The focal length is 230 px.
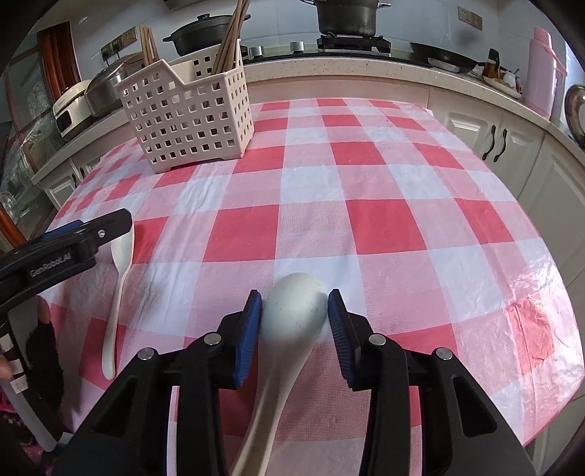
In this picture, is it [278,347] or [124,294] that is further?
[124,294]

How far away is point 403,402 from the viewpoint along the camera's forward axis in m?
0.046

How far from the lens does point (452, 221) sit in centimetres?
16.0

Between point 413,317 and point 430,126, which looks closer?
point 413,317

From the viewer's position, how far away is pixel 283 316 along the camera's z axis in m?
0.111

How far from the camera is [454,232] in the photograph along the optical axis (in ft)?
0.500

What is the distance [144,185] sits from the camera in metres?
0.253

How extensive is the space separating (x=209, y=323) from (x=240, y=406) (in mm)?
55

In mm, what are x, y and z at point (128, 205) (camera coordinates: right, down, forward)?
(-209, -47, 228)

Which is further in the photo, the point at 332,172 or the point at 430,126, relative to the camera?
the point at 430,126

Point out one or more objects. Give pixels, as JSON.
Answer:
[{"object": "dark fuzzy cuff", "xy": [43, 362]}]

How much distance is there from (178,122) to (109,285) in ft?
0.622

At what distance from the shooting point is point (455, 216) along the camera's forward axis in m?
0.163

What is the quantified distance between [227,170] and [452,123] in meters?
0.586

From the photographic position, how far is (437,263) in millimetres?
137

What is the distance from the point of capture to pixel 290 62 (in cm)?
34.2

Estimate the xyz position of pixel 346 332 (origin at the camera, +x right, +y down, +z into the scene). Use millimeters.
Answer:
(21, 36, 83)

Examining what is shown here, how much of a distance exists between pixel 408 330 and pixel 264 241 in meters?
0.116
